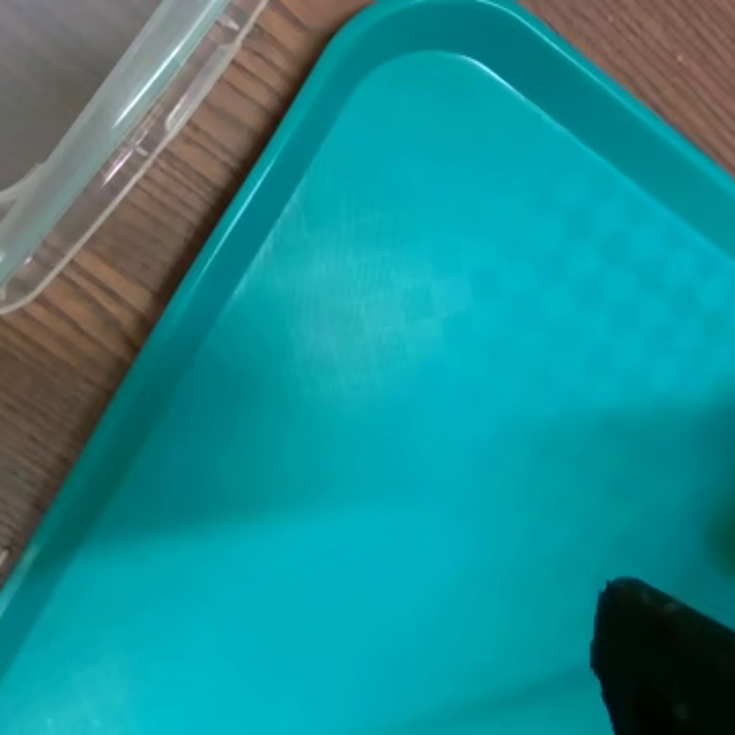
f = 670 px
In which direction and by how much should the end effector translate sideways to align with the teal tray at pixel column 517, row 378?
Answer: right 8.5 centimetres
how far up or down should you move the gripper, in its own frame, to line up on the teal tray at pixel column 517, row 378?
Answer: down 3.5 centimetres
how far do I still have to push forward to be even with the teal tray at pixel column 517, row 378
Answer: 14.1 centimetres
